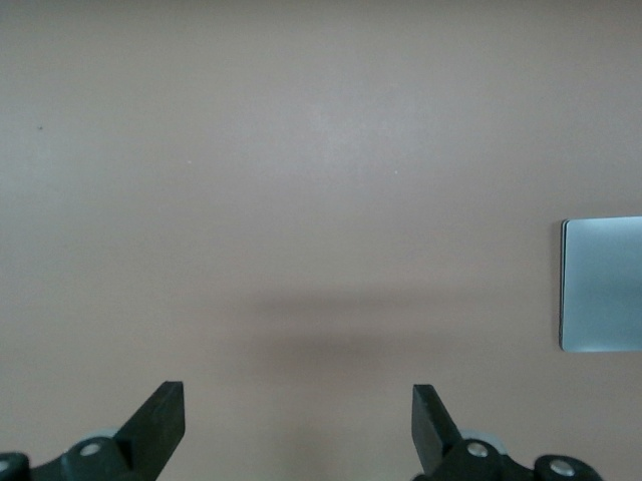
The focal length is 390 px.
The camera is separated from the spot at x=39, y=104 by 627 mm.
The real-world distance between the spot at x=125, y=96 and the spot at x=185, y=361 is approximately 445 mm.
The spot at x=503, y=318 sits 614 mm from the camera.
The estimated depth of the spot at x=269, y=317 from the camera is 640 mm.
